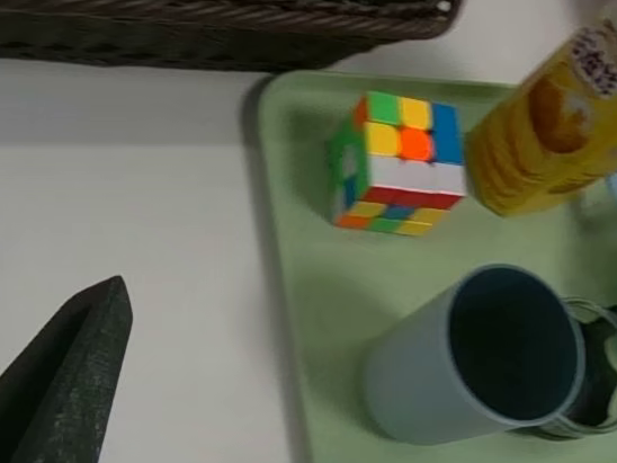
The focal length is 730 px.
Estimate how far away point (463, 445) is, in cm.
41.0
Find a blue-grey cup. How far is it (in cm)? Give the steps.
Pixel: (500, 322)
Opposite edges: (386, 434), (565, 306)
Size in pixels = √((565 − 386)² + (434 − 306)²) = 220 px
Real size ≈ 11.1 cm
Depth = focal length × real size / size in pixels = 730 × 11.1 / 220 = 36.8 cm
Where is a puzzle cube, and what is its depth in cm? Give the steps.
Pixel: (394, 150)
Opposite edges: (390, 233), (406, 97)
Size in pixels = √((406 − 390)² + (233 − 97)²) = 137 px
Real size ≈ 7.6 cm
Depth = focal length × real size / size in pixels = 730 × 7.6 / 137 = 40.5 cm
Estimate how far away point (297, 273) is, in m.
0.403
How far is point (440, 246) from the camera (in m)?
0.442
